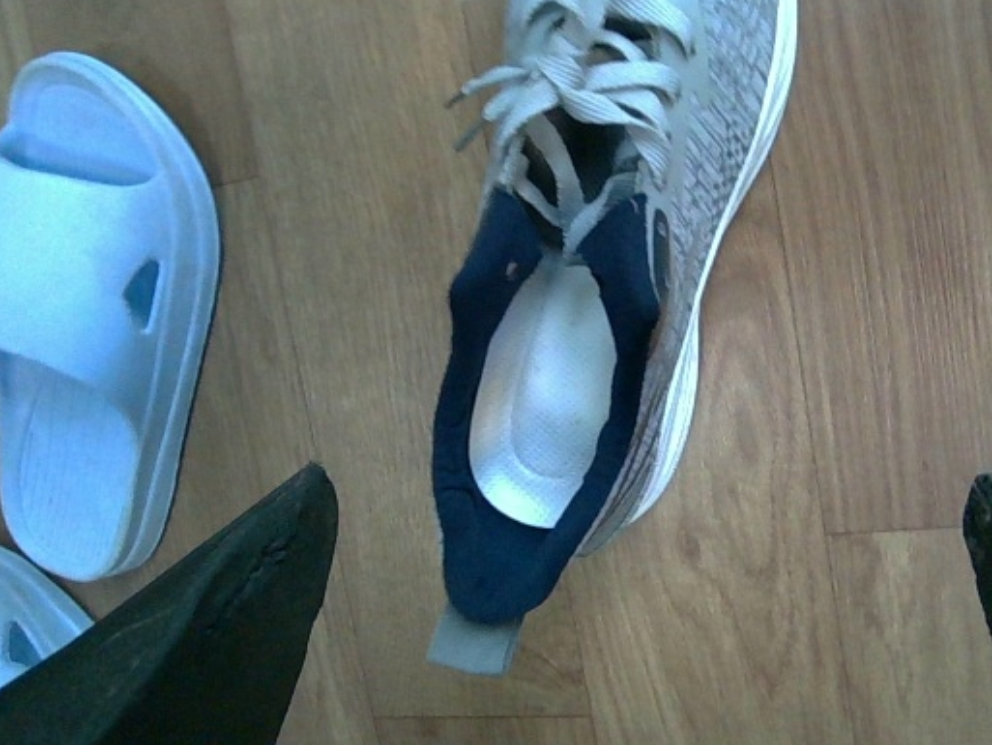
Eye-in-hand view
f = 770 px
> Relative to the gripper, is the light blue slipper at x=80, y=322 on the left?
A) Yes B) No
A) Yes
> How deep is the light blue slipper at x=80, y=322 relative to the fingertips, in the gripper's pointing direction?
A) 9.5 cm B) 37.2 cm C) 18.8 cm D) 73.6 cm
C) 18.8 cm
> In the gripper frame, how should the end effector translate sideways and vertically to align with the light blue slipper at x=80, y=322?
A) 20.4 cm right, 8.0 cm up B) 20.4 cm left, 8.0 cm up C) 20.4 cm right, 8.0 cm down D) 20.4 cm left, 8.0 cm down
D) 20.4 cm left, 8.0 cm down
